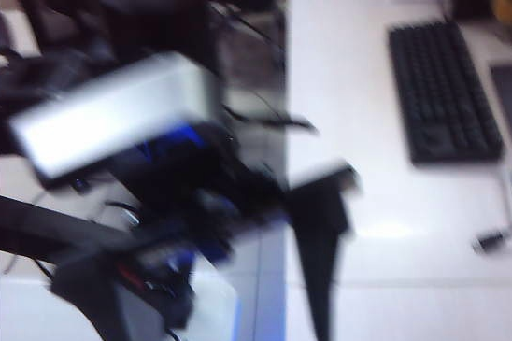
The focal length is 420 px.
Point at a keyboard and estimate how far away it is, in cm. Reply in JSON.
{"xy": [449, 121], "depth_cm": 69.7}
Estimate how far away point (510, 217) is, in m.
0.603
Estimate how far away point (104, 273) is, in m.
0.204
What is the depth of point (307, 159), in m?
0.692
